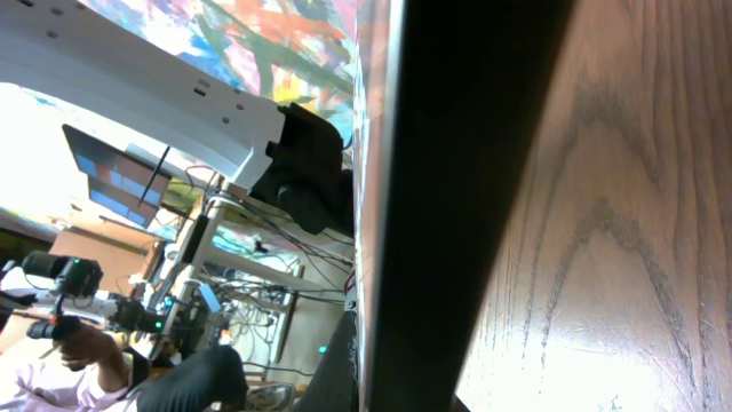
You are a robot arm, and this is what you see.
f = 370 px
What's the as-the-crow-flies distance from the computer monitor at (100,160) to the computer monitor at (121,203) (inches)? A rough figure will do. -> 20
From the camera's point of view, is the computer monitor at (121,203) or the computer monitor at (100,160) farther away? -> computer monitor at (121,203)
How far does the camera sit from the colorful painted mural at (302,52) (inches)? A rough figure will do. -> 39
